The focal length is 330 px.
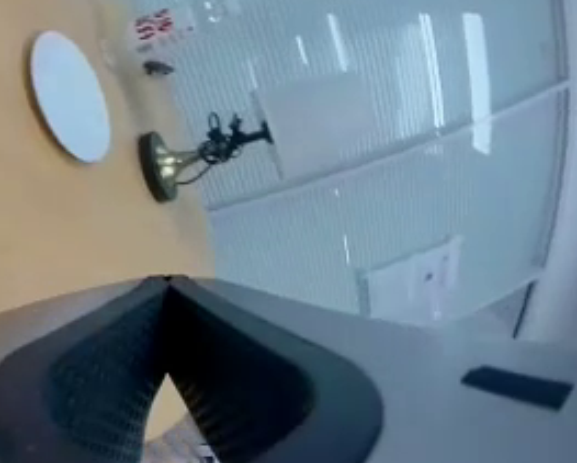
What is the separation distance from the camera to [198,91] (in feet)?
3.218

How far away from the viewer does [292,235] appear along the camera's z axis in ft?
4.573

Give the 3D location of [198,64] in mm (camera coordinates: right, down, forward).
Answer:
(-262, -518, 932)

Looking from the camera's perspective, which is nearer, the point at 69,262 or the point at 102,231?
the point at 69,262

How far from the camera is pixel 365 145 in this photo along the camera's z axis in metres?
1.235

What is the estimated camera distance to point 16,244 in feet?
0.604

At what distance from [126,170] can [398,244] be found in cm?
133.2

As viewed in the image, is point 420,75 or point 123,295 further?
point 420,75

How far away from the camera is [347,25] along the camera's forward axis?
3.204 ft

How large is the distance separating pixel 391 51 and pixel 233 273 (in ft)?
3.408

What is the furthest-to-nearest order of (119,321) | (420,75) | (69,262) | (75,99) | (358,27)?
(420,75) > (358,27) > (75,99) > (69,262) > (119,321)

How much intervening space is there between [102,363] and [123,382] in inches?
0.65

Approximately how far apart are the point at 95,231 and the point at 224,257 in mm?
1099

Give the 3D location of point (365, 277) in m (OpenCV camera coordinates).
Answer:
(0.338, 0.206, 1.611)

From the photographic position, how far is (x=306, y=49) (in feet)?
3.246

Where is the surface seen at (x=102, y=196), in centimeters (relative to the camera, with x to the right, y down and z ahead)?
(-19.7, -2.9, 32.3)

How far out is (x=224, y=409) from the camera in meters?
0.097

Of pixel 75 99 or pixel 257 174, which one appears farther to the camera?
pixel 257 174

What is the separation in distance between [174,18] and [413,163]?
3.717 feet

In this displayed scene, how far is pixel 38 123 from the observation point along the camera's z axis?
222 millimetres

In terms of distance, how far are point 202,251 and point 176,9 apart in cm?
47.5

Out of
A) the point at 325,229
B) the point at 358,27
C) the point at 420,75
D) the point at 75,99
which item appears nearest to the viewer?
the point at 75,99

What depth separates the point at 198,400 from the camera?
107 mm
